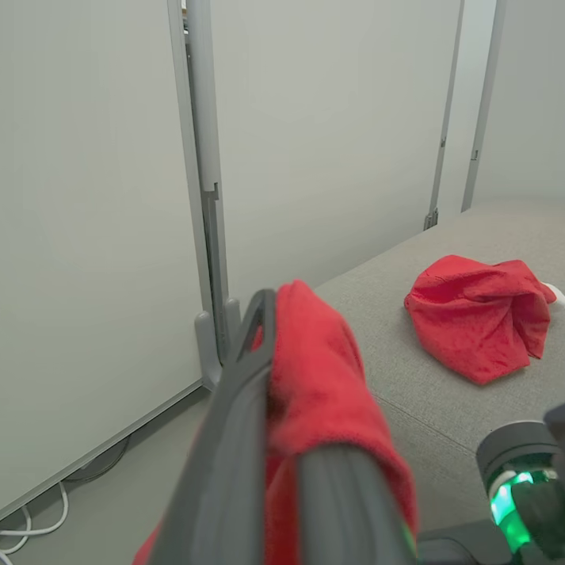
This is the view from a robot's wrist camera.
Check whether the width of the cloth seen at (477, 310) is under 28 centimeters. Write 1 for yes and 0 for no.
1
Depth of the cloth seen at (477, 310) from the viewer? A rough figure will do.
It's roughly 44 centimeters from the lens.
